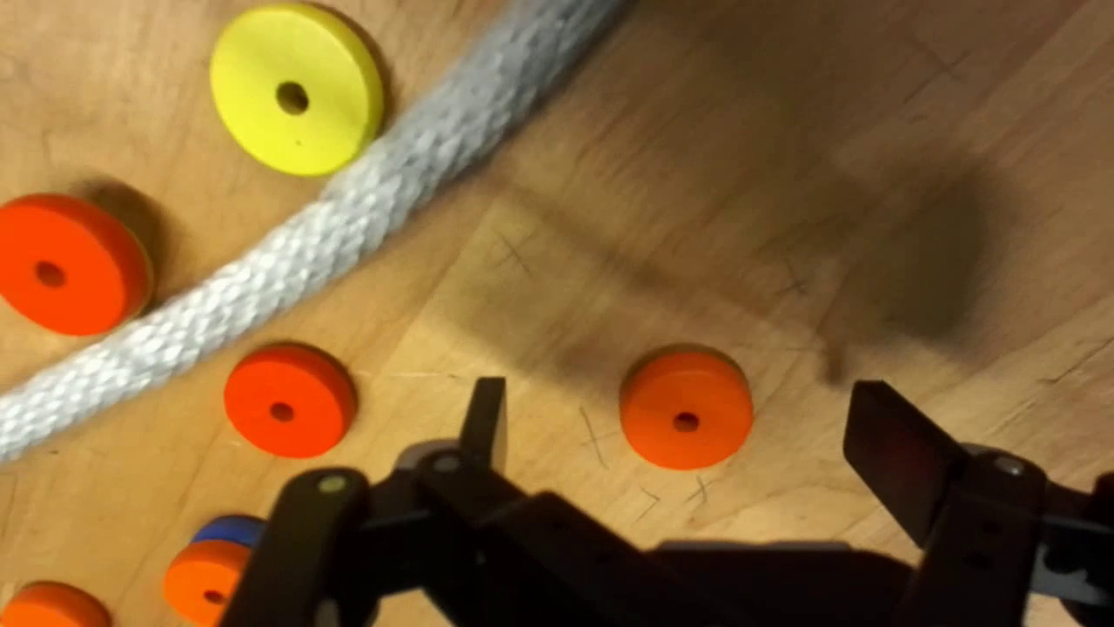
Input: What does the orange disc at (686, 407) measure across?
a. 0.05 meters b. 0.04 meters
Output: b.
